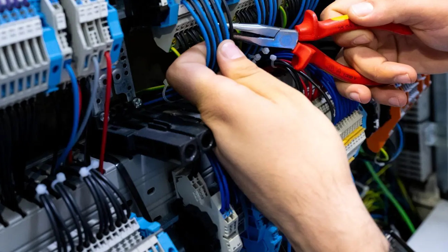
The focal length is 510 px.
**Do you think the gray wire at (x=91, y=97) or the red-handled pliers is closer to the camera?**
The gray wire

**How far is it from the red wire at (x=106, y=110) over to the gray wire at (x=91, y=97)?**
0.029 metres

